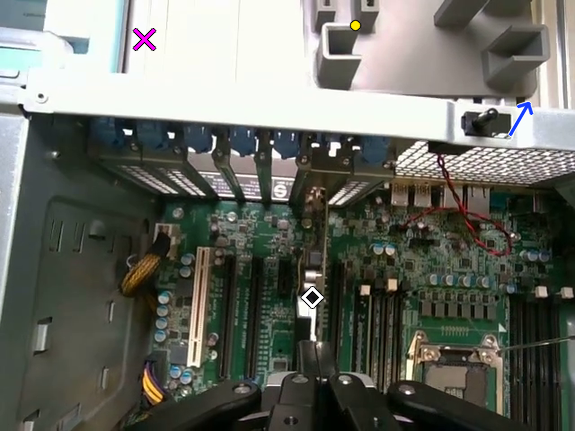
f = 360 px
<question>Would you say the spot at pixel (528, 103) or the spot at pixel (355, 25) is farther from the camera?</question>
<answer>spot at pixel (528, 103)</answer>
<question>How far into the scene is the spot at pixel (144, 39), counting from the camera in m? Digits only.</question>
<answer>0.310</answer>
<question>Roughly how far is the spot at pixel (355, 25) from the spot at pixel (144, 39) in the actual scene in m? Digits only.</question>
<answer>0.183</answer>
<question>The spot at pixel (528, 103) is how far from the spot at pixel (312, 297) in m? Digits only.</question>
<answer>0.279</answer>
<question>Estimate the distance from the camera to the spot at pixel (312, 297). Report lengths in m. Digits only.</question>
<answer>0.205</answer>
